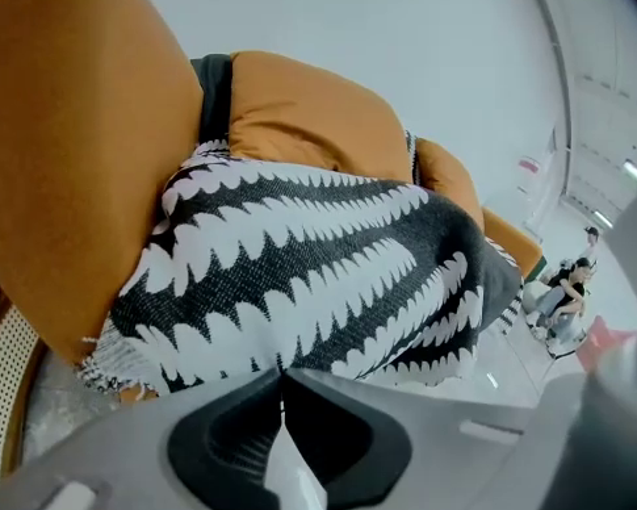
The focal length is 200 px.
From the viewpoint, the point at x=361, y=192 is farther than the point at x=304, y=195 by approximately 0.075 metres.
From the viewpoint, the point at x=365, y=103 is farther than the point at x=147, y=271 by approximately 0.404 metres.
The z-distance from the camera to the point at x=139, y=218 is 0.103 metres.
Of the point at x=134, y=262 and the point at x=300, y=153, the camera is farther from the point at x=300, y=153.
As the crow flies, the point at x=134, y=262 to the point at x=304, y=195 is 0.151 metres.
